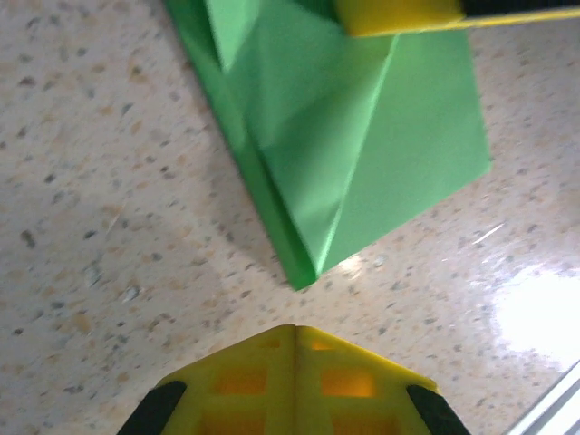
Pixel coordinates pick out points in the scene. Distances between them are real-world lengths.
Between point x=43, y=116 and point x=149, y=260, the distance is 1.7 inches.
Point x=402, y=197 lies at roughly 5.0 inches from the camera.
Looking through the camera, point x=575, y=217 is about 6.8 inches away.
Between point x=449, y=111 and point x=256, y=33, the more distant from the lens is point x=449, y=111.
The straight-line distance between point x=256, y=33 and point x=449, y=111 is 3.0 inches.
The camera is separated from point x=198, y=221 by 3.9 inches.
